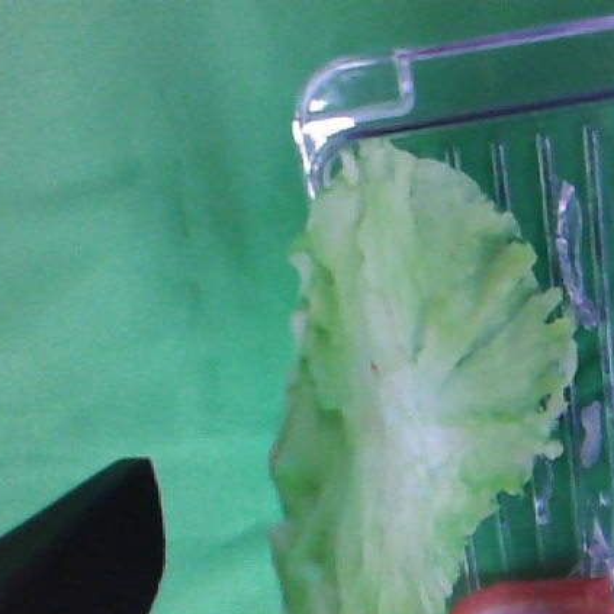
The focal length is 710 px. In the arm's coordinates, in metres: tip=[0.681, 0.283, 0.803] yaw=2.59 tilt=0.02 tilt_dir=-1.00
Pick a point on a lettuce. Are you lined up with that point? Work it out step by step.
Lettuce: at (418, 437)
Where the gripper would land: (416, 381)
Offset right in the picture ≈ 0.001 m
Offset up in the picture ≈ -0.015 m
Picture right, in the arm's axes = (cos(yaw), sin(yaw)) = (cos(2.59), sin(2.59)) = (-0.852, 0.524)
Picture up, in the arm's axes = (-sin(yaw), cos(yaw)) = (-0.524, -0.852)
Move = offset right × picture right + offset up × picture up = 0.001 × (-0.852, 0.524) + (-0.015) × (-0.524, -0.852) = (0.007, 0.013) m
Target = tip + move = (0.681, 0.283) + (0.007, 0.013) = (0.688, 0.296) m
Length of the move = √(0.007² + 0.013²) = 0.015 m
Lined up (within 0.02 m)? 0.015 < 0.02, so yes
